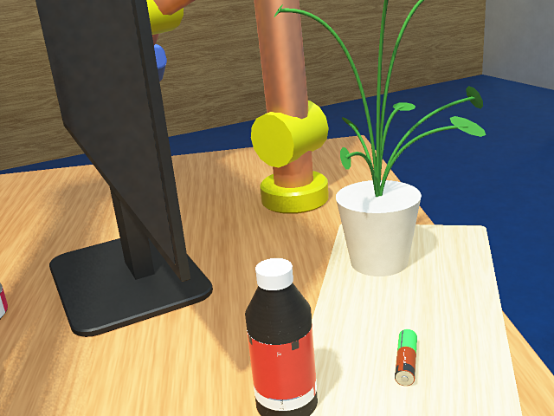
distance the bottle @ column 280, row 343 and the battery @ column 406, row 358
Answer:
Approximately 5.6 inches.
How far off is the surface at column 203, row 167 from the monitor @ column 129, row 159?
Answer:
About 24.2 inches.
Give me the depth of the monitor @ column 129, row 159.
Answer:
Roughly 22.3 inches.
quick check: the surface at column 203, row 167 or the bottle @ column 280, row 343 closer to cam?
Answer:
I'd say the bottle @ column 280, row 343.
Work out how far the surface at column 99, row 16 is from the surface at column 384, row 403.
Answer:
I'd say 16.4 inches.
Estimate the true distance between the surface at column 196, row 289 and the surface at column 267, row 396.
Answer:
~9.5 inches
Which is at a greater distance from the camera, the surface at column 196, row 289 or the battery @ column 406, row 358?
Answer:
The surface at column 196, row 289 is further away.
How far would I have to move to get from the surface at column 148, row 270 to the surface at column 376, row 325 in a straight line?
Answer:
Roughly 11.7 inches.
